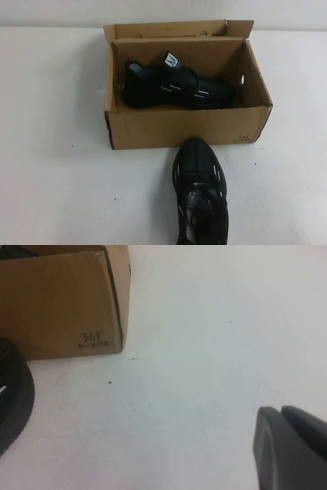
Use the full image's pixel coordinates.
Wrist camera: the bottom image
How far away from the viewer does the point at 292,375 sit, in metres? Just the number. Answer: 0.319
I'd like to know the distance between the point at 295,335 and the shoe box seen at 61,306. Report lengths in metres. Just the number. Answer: 0.269
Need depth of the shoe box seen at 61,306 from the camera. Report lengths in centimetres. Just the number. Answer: 32.1
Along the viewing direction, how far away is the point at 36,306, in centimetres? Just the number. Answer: 31.9
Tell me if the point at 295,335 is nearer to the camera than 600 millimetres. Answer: Yep
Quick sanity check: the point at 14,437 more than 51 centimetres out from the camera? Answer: Nope
